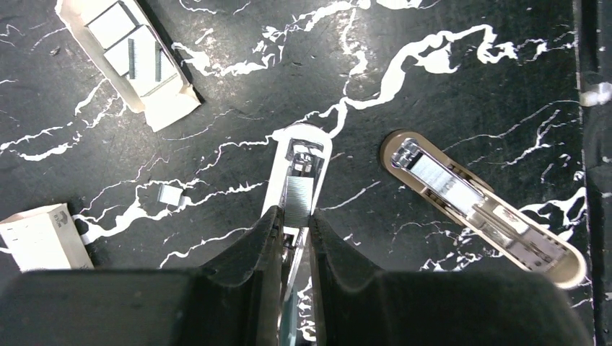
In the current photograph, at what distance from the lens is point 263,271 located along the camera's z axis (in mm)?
74

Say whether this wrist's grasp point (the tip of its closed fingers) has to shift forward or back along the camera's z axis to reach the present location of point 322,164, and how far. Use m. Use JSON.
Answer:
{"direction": "forward", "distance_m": 0.019}

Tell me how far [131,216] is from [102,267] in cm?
4.2

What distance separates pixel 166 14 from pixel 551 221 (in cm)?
27.1

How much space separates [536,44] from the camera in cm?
17.3

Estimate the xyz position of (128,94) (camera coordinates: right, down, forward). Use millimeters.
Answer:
(-85, -40, 152)

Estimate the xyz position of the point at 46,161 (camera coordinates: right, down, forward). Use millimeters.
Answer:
(-141, -8, 171)

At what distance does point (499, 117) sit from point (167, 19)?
19.2cm

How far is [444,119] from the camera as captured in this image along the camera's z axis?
0.18 meters

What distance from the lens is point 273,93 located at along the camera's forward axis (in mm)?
170

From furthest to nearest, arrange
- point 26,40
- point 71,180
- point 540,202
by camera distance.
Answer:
point 540,202
point 71,180
point 26,40

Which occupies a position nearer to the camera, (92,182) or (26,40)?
(26,40)

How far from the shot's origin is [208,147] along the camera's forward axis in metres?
0.18

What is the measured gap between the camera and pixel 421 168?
173 millimetres

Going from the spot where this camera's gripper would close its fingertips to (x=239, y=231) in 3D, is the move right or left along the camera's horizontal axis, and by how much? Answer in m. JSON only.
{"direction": "left", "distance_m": 0.036}

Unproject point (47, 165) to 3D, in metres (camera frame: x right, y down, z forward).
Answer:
(-0.141, -0.006, 0.172)

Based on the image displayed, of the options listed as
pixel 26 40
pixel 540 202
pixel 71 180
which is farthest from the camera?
pixel 540 202

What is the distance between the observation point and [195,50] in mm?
159

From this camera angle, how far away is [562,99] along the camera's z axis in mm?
184

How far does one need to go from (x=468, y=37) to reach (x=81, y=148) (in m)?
0.22

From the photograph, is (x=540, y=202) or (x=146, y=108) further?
(x=540, y=202)

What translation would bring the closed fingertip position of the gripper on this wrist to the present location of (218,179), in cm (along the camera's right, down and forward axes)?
(-4.6, -1.5, 3.3)

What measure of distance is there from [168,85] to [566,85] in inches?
8.85

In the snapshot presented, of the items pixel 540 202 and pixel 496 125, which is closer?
pixel 496 125

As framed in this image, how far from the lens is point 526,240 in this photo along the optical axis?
0.16m

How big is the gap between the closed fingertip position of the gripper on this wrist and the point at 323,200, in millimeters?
47

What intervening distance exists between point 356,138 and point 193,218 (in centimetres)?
11.0
